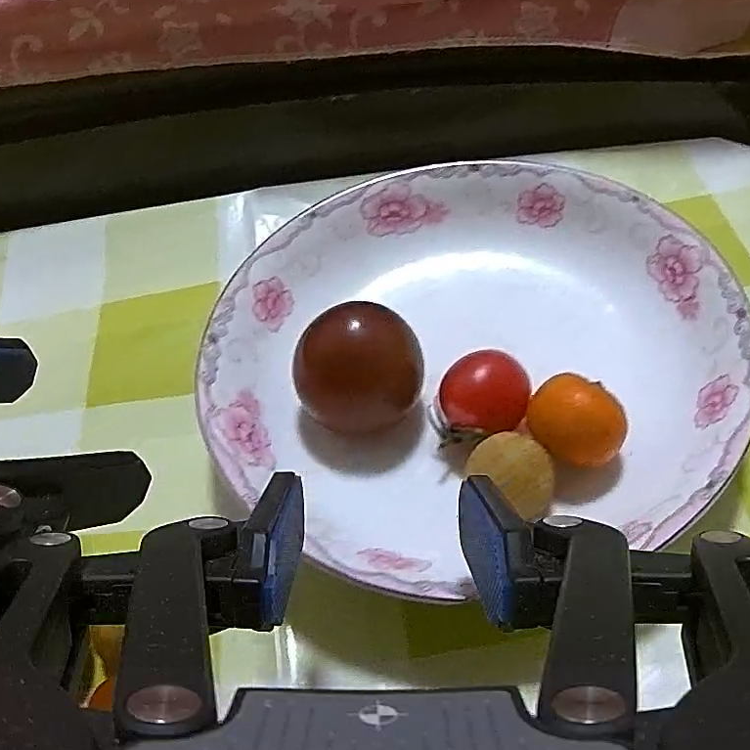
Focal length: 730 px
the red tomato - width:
2.8 centimeters
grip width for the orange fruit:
3.1 centimeters
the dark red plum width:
4.1 centimeters
